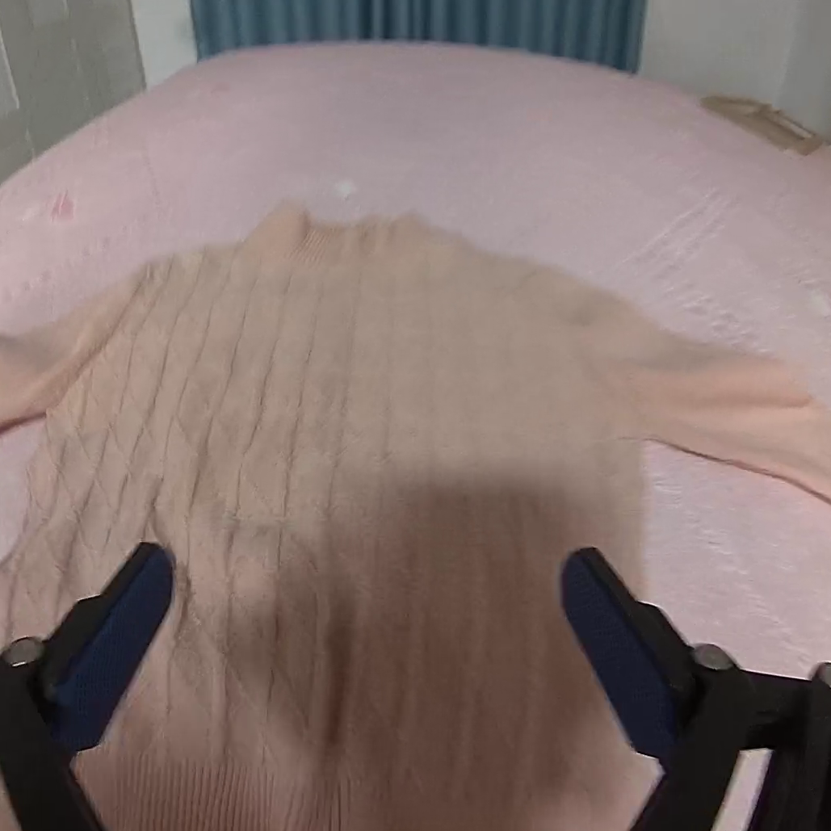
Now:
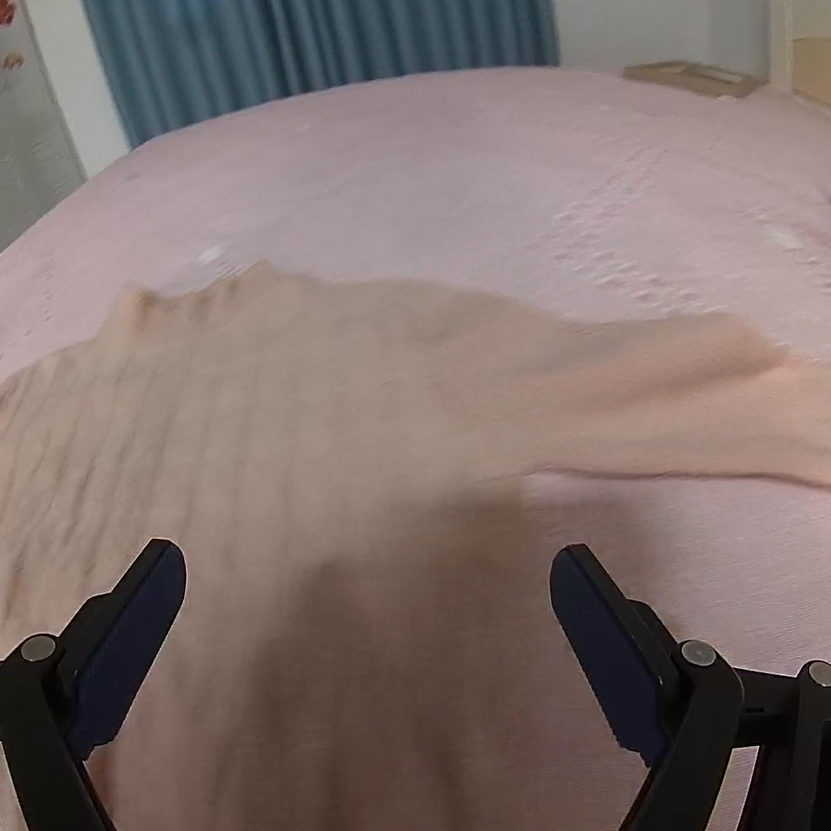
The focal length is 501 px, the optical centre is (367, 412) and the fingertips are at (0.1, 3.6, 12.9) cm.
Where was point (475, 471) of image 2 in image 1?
[616, 429]
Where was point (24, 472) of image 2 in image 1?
[184, 359]
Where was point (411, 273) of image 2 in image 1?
[543, 258]
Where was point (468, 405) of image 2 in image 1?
[602, 379]
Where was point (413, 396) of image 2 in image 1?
[564, 362]
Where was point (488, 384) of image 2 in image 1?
[614, 367]
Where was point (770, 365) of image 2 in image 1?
[800, 404]
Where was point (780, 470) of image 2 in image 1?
[796, 478]
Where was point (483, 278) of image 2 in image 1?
[600, 277]
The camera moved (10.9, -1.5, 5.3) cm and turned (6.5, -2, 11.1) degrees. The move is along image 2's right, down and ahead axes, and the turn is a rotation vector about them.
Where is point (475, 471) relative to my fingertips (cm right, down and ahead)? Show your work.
In image 1: (616, 429)
Lens distortion: too large to triangulate
Estimated depth ≈ 21.9 cm
Right of the camera = (x - centre x) × depth / focal length = (475 - 367) × 21.9 / 501 = 4.7 cm
Down from the camera = (y - centre y) × depth / focal length = (471 - 412) × 21.9 / 501 = 2.6 cm
From the fingertips = (right, down, depth) - fingertips = (4.7, 2.6, 21.9) - (0.1, 3.6, 12.9) = (4.6, -1.0, 9.0) cm
Would the fingertips close on that exact spot? no
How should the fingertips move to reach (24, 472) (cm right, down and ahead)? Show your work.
In image 1: (184, 359)
Lens distortion: too large to triangulate
Estimated depth ≈ 27.0 cm
Right of the camera ≈ -22.5 cm
Down from the camera ≈ 3.9 cm
From the fingertips = (right, down, depth) - fingertips = (-22.5, 3.9, 27.0) - (0.1, 3.6, 12.9) = (-22.6, 0.3, 14.1) cm
Would the fingertips close on that exact spot? no
